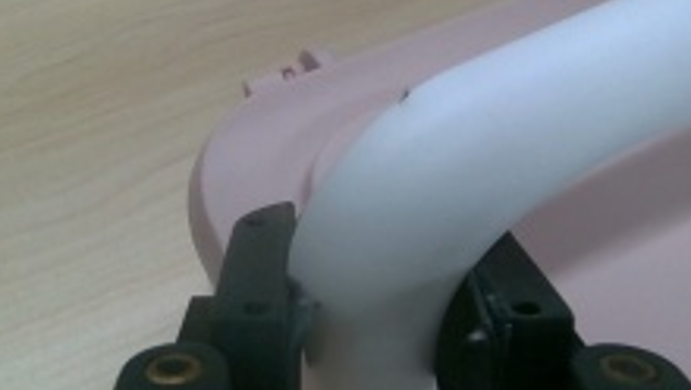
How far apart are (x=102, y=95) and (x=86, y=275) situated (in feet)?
0.263

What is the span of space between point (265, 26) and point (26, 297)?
0.524 feet

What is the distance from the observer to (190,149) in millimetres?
294

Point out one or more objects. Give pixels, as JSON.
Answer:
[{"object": "white handle", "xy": [576, 77]}]

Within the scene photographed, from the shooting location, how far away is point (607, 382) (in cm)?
7.2

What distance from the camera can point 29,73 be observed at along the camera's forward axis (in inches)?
11.48

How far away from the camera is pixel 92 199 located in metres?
0.279

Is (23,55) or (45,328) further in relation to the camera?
(23,55)

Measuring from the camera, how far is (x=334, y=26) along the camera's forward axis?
327 mm

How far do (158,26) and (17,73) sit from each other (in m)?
0.066

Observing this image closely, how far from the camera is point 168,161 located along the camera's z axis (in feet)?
0.955

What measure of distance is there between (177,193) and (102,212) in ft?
0.106

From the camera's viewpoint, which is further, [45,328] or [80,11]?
[80,11]

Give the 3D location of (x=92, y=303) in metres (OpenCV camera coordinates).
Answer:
(-0.102, 0.044, 0.266)

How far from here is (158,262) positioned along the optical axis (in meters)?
0.277

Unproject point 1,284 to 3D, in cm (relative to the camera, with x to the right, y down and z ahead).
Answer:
(-13.7, 3.6, 26.2)

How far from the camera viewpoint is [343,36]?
12.83 inches
